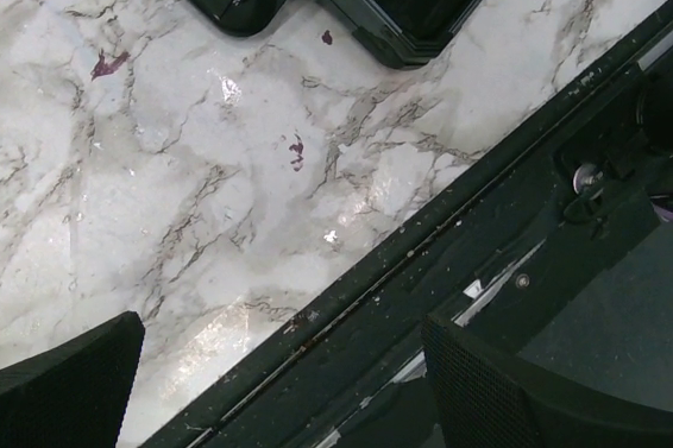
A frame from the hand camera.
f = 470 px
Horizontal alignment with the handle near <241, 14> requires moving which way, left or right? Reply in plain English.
Measured against the claw, the handle near <241, 14> lies left.

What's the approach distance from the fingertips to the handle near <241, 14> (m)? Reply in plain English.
The fingertips would draw level with the handle near <241, 14> after a forward move of 0.225 m.

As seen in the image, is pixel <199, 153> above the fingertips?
Yes.

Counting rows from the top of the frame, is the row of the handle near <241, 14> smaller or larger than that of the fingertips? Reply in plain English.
The row number is smaller for the handle near <241, 14>.

